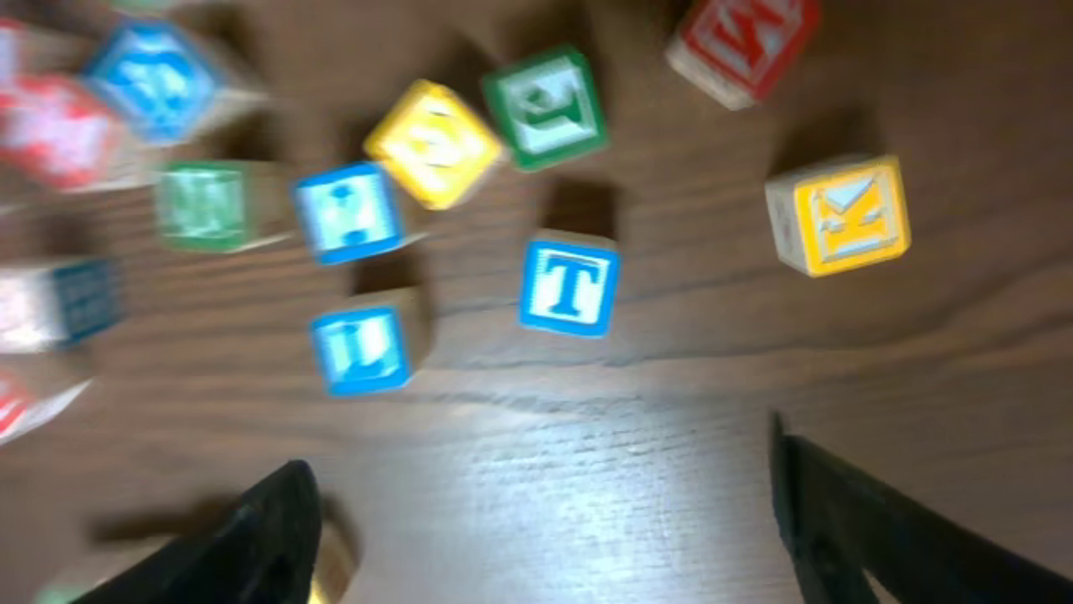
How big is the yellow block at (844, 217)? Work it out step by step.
Real size: about 3.1 cm
Edge pixels: (801, 228), (904, 204)
Size in the image = sqrt((904 - 801)^2 + (228 - 204)^2) = 106 px
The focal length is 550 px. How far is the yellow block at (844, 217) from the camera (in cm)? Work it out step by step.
Distance from the camera = focal length * real size / size in the image = 550 * 3.1 / 106 = 16.1 cm
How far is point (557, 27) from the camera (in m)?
0.19
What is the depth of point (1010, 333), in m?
0.20
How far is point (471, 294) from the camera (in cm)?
22.0
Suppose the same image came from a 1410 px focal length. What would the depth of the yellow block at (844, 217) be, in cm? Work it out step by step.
Distance from the camera = focal length * real size / size in the image = 1410 * 3.1 / 106 = 41.2 cm
